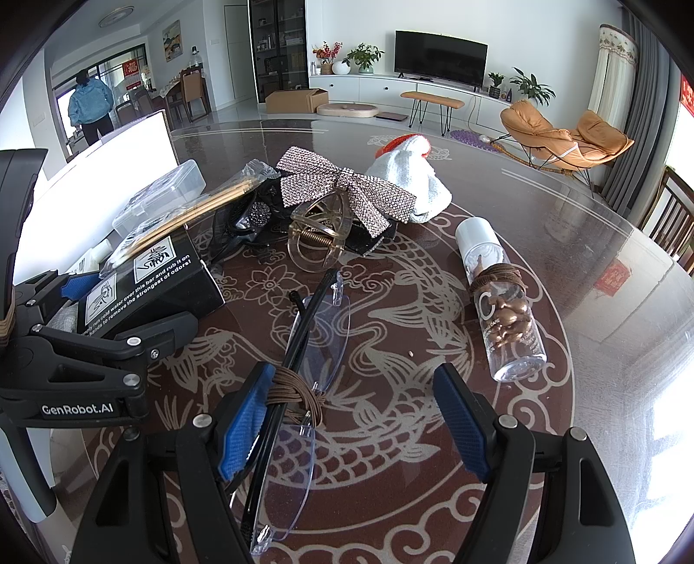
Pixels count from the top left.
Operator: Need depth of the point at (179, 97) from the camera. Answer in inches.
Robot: 96.9in.
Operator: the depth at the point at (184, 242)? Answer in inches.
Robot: 4.8in.
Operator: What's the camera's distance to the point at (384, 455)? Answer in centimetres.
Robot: 9.3cm.
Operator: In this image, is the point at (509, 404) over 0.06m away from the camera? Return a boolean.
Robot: True
